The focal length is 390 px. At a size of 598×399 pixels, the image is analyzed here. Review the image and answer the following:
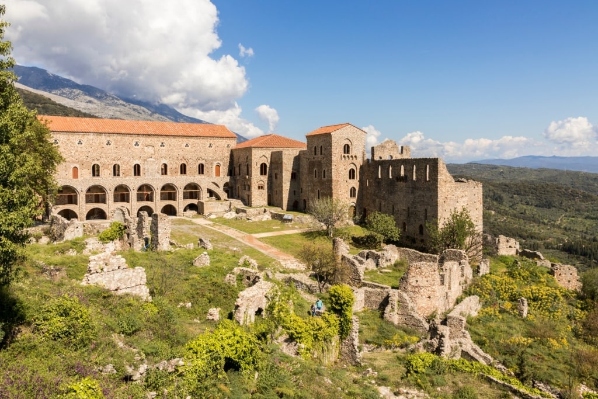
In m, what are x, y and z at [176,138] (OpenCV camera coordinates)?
(-16.38, -8.09, 52.16)

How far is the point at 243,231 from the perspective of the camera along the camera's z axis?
3822 cm

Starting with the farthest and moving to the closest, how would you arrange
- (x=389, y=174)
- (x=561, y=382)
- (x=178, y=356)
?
1. (x=389, y=174)
2. (x=561, y=382)
3. (x=178, y=356)

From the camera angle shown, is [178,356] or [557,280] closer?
[178,356]

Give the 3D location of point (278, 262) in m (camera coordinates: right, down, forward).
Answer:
(-1.42, 4.44, 27.53)

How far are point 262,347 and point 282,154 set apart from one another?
3873 centimetres

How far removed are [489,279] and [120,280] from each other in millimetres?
19443

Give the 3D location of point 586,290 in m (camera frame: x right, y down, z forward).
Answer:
(15.97, 5.06, 21.73)

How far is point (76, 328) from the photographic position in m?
9.76

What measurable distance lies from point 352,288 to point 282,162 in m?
31.2

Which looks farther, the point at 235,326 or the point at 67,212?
the point at 67,212

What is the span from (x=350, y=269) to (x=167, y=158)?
37300mm

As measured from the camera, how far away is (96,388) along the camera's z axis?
7727mm

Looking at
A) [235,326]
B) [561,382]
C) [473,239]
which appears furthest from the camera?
[473,239]

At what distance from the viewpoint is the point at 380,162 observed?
1636 inches

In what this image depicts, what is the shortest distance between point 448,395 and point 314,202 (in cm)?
3330

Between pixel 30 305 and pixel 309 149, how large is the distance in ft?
126

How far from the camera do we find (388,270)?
25.4 metres

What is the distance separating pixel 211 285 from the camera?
51.8 feet

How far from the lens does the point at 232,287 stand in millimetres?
15789

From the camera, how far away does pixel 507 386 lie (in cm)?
1279

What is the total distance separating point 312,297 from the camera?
19.2m

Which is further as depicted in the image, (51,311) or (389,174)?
(389,174)
